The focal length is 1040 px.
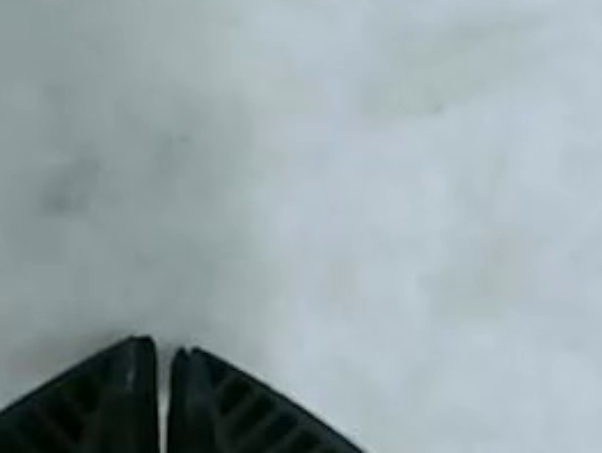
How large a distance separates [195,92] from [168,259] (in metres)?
0.022

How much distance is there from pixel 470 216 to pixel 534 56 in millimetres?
20

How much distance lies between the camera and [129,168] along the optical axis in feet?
0.415

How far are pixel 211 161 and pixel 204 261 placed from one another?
0.014 metres

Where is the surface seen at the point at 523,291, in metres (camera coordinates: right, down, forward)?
(0.027, 0.008, 0.132)

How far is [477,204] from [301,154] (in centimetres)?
2.2

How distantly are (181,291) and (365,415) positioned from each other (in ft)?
0.094

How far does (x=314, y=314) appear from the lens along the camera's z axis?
13.5 centimetres

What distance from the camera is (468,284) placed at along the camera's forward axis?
5.18 inches

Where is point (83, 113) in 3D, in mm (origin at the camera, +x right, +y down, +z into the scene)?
(-26, -14, 123)

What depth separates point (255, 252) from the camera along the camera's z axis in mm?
131

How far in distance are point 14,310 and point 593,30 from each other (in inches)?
3.04

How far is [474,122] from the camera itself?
4.95 inches

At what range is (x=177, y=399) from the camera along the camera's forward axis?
0.124 metres

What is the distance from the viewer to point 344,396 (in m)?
0.136

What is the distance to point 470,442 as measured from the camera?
0.456ft

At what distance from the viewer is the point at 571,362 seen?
138 millimetres

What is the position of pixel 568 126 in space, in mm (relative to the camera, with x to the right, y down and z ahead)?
(31, -12, 125)
